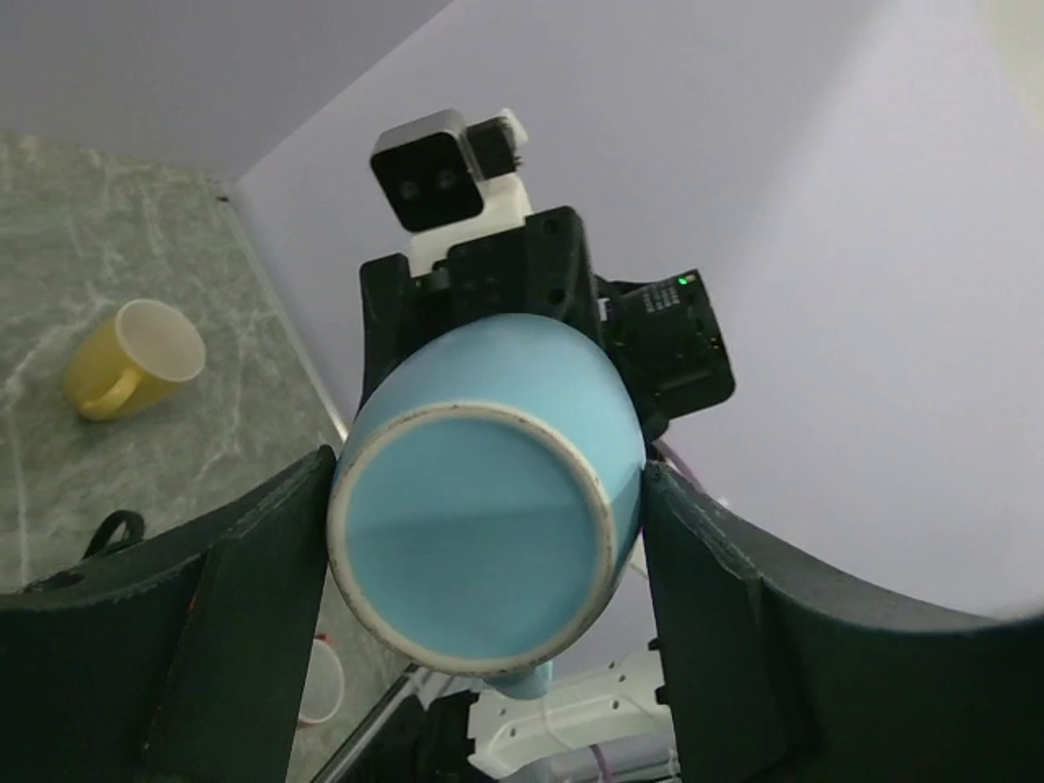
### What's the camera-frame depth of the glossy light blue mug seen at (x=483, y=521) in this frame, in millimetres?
121 millimetres

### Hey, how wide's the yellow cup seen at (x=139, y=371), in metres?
0.075 metres

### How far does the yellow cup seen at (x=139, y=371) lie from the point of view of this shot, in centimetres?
51.5 centimetres

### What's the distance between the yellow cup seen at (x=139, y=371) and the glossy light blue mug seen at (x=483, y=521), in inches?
19.6 inches

